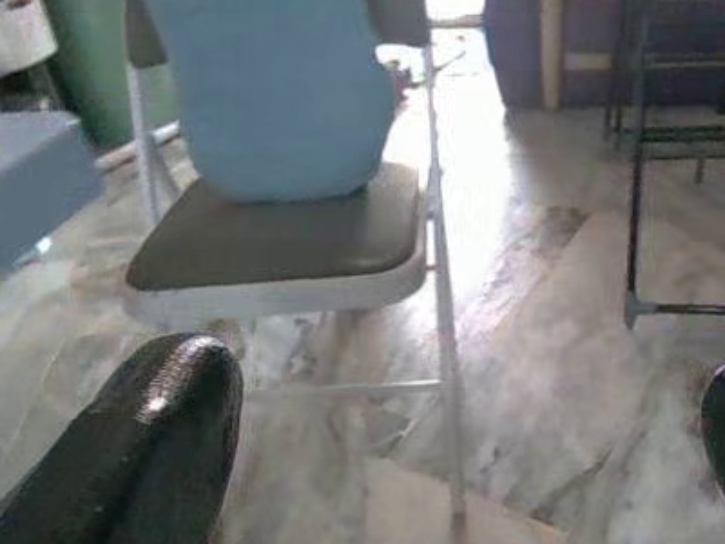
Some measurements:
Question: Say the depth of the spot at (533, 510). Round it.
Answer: ~101 cm

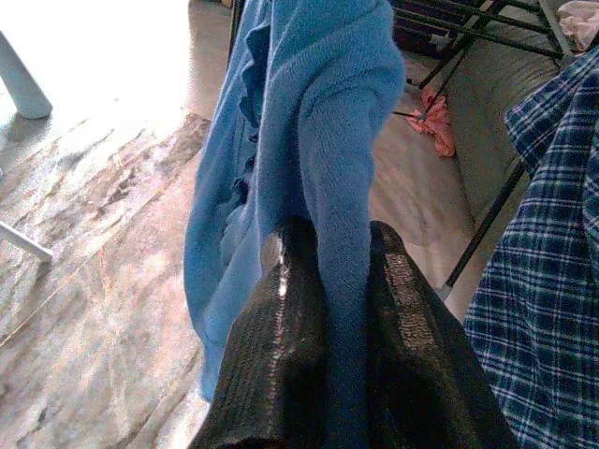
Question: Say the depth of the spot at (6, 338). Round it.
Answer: ~69 cm

